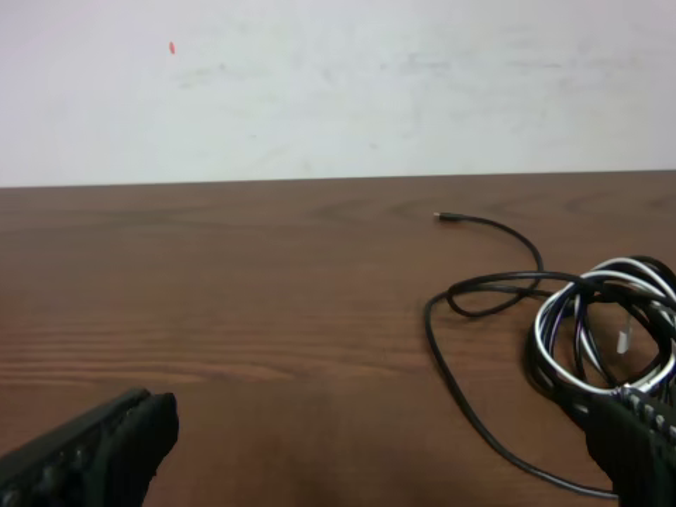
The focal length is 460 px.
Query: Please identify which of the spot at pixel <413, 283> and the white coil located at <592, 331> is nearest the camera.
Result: white coil located at <592, 331>
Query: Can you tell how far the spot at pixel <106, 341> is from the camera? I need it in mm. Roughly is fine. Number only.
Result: 370
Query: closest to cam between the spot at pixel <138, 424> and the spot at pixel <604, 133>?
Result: spot at pixel <138, 424>
